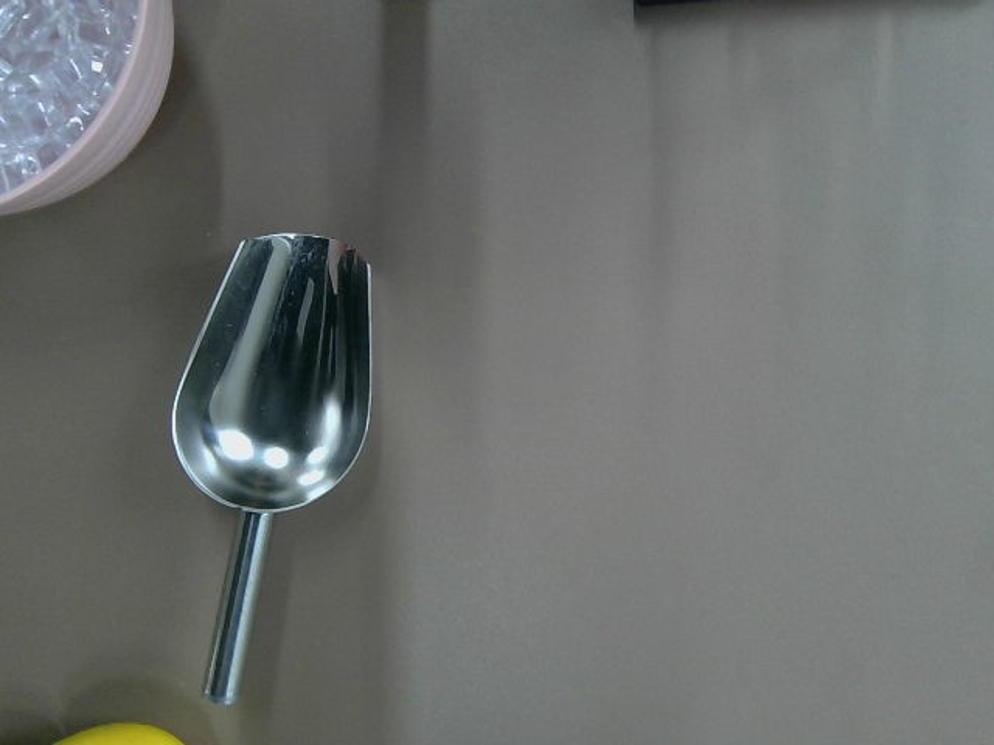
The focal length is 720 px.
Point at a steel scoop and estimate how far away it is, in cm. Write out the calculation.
Pixel: (278, 374)
Endpoints: (173, 429), (327, 492)
Size in the image = sqrt((327 - 173)^2 + (492 - 429)^2) = 166 px
Real size ≈ 8.2 cm
Distance = focal length * real size / size in the image = 720 * 8.2 / 166 = 35.6 cm
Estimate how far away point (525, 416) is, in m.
0.401
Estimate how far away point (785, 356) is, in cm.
40.1
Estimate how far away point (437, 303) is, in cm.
39.8
